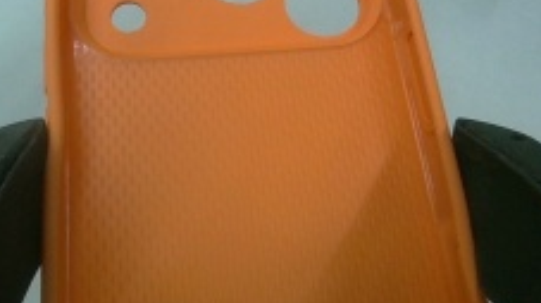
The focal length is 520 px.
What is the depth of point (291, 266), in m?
0.087
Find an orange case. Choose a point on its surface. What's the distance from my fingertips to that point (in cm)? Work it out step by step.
Where the fingertips would meet: pixel (243, 151), depth ≈ 11.4 cm
Orange case: pixel (258, 263), depth ≈ 8.7 cm
Forward = object depth - fingertip depth = 8.7 - 11.4 = -2.7 cm
Right of the fingertips ≈ 0.0 cm
Down from the fingertips ≈ 1.7 cm
Straight-line distance = √(forward² + right² + down²) = √((-2.7)² + 0.0² + 1.7²) = 3.2 cm
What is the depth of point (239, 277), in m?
0.086
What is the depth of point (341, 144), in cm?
9.3
